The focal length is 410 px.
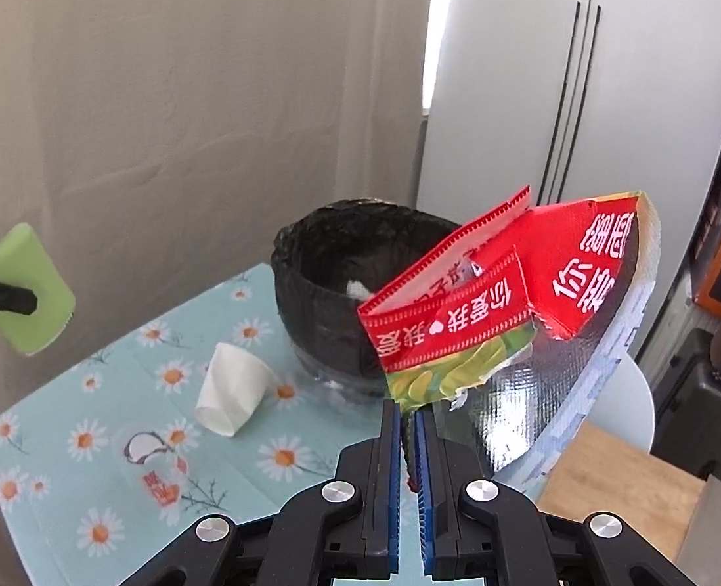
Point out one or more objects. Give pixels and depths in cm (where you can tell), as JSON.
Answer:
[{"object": "clear printed wrapper", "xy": [157, 467]}, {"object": "white paper cup", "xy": [232, 388], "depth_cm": 43.3}, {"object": "red snack bag", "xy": [505, 303], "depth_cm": 12.9}]

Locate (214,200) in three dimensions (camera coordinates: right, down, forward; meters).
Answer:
(-0.329, -0.207, 0.850)

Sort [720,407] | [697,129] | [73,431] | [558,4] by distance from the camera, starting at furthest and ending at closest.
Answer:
[558,4], [697,129], [720,407], [73,431]

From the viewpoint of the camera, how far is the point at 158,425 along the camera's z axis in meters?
0.429

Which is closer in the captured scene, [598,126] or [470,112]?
[598,126]

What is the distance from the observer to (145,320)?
81.3cm

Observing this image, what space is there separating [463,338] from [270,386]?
0.406m

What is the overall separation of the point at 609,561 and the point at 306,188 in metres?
1.085

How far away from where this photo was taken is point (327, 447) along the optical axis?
426 mm

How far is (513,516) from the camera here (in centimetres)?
6.5

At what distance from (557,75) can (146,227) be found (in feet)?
3.941

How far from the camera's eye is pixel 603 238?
0.357 feet

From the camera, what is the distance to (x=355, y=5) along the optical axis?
34.58 inches

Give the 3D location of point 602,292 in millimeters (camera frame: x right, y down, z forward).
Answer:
(70, -1, 102)

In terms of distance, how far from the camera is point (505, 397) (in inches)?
4.41

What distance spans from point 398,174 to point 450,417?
1.366 metres

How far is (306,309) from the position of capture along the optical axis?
368mm

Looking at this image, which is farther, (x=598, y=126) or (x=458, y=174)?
(x=458, y=174)
